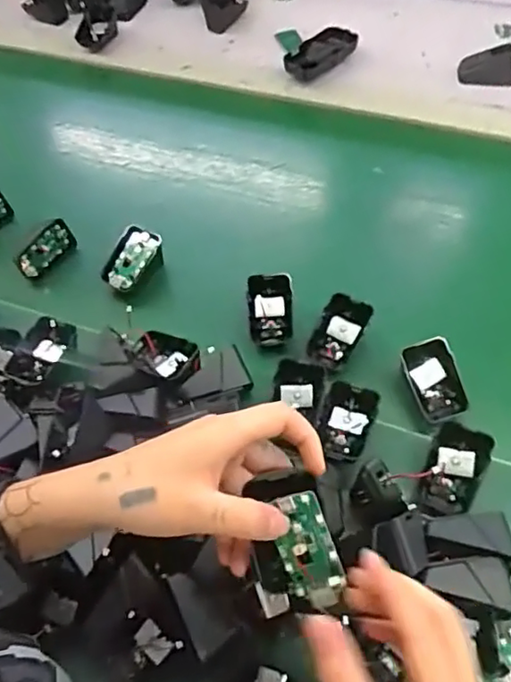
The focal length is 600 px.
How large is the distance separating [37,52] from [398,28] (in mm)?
539

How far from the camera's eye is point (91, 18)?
0.867 meters

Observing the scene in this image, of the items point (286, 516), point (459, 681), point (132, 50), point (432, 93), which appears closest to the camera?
point (459, 681)

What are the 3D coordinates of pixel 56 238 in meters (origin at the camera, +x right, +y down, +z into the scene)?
(-0.217, -0.112, 0.645)

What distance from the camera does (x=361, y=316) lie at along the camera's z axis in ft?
1.842

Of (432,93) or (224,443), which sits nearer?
(224,443)

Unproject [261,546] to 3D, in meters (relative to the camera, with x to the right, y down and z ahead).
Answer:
(0.003, 0.117, 0.341)

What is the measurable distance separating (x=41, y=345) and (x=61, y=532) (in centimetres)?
25.5

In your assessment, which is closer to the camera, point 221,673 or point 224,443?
point 224,443

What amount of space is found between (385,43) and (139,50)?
0.353 metres

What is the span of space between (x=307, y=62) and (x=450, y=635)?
709 millimetres

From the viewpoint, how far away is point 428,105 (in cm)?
76.4

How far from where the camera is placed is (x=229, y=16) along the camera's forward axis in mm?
868

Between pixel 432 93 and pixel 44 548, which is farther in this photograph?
pixel 432 93

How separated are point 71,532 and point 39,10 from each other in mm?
895

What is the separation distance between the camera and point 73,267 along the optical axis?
666mm

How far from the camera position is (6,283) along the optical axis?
2.161 feet

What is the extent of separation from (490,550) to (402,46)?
68.1 cm

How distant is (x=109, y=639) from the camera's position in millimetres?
437

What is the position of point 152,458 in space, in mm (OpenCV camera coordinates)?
(-58, 66, 336)

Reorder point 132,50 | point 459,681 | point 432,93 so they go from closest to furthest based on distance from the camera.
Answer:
point 459,681 → point 432,93 → point 132,50

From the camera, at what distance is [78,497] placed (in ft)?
1.097

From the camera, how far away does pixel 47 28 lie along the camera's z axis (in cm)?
92.1
